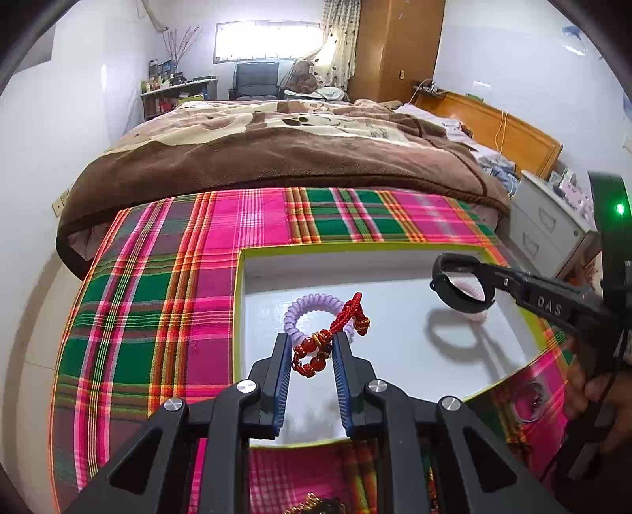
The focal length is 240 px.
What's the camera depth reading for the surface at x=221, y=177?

0.546 m

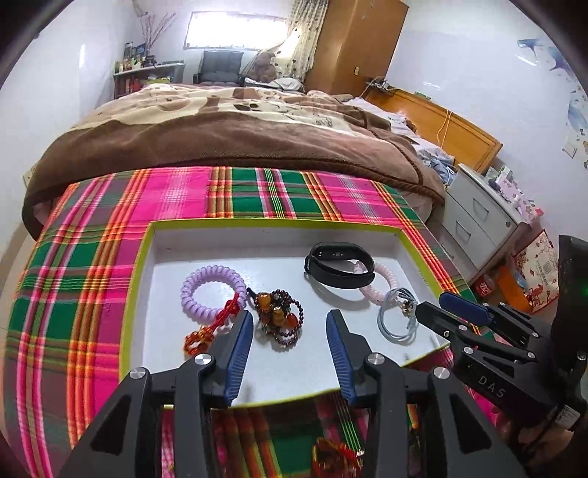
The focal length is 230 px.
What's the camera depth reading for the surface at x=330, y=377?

0.152 m

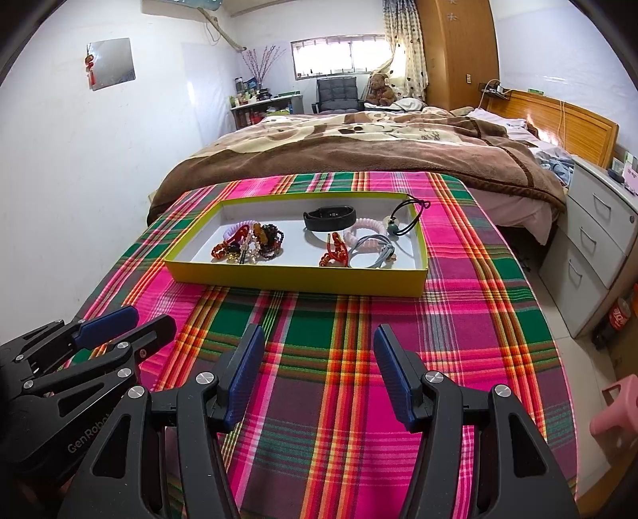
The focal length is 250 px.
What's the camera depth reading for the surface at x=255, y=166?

0.777 m

